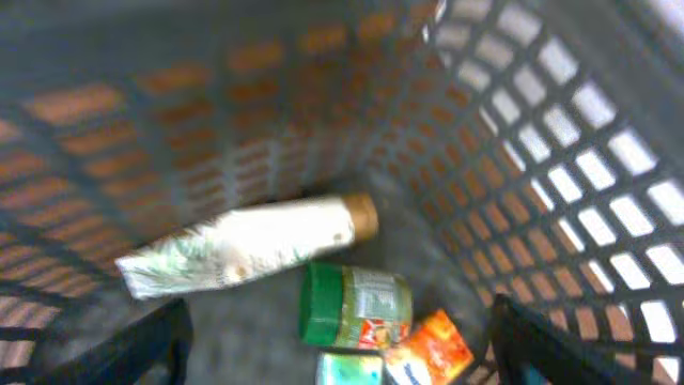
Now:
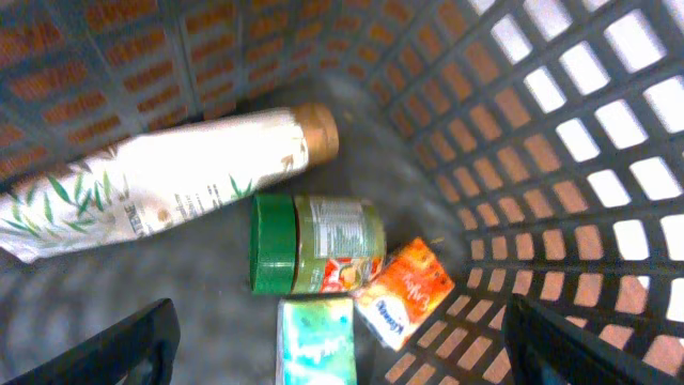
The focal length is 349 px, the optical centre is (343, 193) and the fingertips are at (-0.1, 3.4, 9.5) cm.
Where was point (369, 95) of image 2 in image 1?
[403, 188]
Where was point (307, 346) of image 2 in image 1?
out of view
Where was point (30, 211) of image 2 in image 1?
[159, 259]
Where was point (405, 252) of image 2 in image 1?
[430, 322]
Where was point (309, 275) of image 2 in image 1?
[349, 331]
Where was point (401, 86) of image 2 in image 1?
[429, 183]
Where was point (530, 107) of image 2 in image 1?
[530, 208]
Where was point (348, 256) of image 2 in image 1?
[381, 318]
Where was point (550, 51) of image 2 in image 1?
[541, 169]
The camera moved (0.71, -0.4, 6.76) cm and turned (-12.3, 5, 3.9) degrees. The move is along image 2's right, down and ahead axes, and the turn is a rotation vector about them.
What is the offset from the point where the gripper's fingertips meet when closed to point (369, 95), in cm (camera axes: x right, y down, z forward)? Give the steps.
Same point in image 1: (403, 188)
Lens distortion: small, but the point shifts too little to triangulate reliably
Depth by eye ≈ 31.0 cm
Right of the camera = (x − centre x) × depth / focal length = (369 − 343) × 31.0 / 349 = 2.3 cm
Down from the camera = (y − centre y) × depth / focal length = (95 − 193) × 31.0 / 349 = -8.7 cm
From the fingertips = (right, down, depth) − fingertips = (2.3, -8.7, 31.0) − (-0.1, 3.4, 9.5) = (2.4, -12.1, 21.5) cm
Between the fingers? no
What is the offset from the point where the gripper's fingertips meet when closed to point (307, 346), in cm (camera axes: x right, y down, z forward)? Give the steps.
Same point in image 1: out of view, so can't triangulate
Depth by eye ≈ 23.2 cm
Right of the camera = (x − centre x) × depth / focal length = (307 − 343) × 23.2 / 349 = -2.4 cm
Down from the camera = (y − centre y) × depth / focal length = (346 − 193) × 23.2 / 349 = 10.2 cm
From the fingertips = (right, down, depth) − fingertips = (-2.4, 10.2, 23.2) − (-0.1, 3.4, 9.5) = (-2.3, 6.8, 13.7) cm
Between the fingers? no
